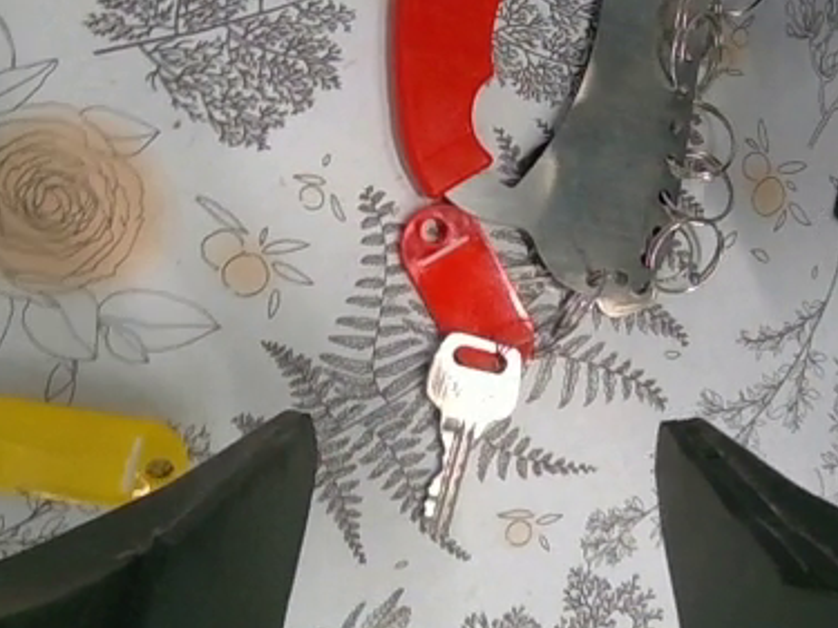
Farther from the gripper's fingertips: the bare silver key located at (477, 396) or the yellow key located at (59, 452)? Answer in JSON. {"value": "yellow key"}
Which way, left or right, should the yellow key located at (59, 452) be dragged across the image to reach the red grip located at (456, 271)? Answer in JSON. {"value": "right"}
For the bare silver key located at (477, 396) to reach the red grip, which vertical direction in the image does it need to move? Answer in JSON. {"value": "up"}
